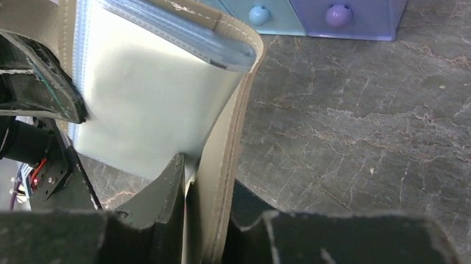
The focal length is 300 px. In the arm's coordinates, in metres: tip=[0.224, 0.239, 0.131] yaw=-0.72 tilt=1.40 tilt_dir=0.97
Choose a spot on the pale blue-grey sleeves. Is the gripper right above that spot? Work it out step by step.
Pale blue-grey sleeves: at (143, 97)
Going straight down, the gripper lands at: (196, 158)
Error right in the image ~ 0.002 m
Error up in the image ~ 0.014 m
Image right, in the arm's axes = (cos(yaw), sin(yaw)) = (cos(-0.72), sin(-0.72)) = (0.752, -0.659)
Image up, in the arm's axes = (-sin(yaw), cos(yaw)) = (0.659, 0.752)
Move = error right * image right + error up * image up = 0.002 * (0.752, -0.659) + 0.014 * (0.659, 0.752) = (0.011, 0.009) m
Goal = tip + move = (0.224, 0.239) + (0.011, 0.009) = (0.235, 0.248) m
Length of the move = sqrt(0.011**2 + 0.009**2) = 0.014 m
Lined up (within 0.02 m)? 0.014 < 0.02, so yes
